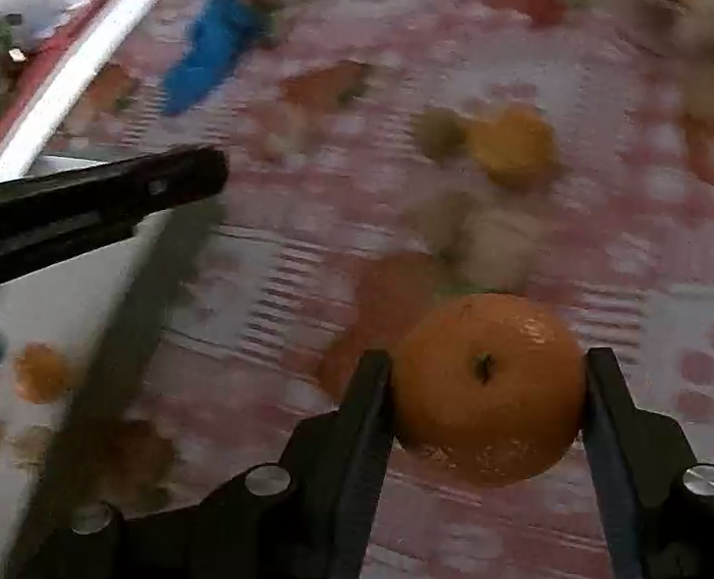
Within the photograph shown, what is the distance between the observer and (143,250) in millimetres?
298

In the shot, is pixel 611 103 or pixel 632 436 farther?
pixel 611 103

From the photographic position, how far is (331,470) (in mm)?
85

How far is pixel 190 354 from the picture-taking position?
0.967 ft

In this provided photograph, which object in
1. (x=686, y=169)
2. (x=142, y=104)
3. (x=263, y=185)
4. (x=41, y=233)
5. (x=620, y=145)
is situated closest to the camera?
(x=41, y=233)

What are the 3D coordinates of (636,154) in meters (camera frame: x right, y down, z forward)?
(0.118, -0.056, 0.232)

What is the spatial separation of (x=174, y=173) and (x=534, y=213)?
0.145 metres

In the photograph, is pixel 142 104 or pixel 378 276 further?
pixel 142 104

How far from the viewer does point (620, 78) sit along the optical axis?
0.256 meters

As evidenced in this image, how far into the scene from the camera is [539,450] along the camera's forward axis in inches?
3.97

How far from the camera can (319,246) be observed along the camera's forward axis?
0.289 meters

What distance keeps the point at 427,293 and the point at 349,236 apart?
5.5 cm

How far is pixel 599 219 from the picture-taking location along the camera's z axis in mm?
226

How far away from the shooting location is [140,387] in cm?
30.1

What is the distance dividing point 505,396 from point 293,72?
1.089 feet

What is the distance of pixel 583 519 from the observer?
6.94 inches

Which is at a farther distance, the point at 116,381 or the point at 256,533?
the point at 116,381

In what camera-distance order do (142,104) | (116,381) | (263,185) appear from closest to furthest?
(116,381) < (263,185) < (142,104)

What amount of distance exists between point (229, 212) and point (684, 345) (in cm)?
24.5

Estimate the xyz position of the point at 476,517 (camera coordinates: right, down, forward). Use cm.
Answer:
(3.7, 7.9, 19.4)

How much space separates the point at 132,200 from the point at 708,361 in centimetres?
20.3

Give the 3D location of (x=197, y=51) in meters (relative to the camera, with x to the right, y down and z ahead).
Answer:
(-0.132, -0.180, 0.441)

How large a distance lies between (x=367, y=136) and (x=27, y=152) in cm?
153.7
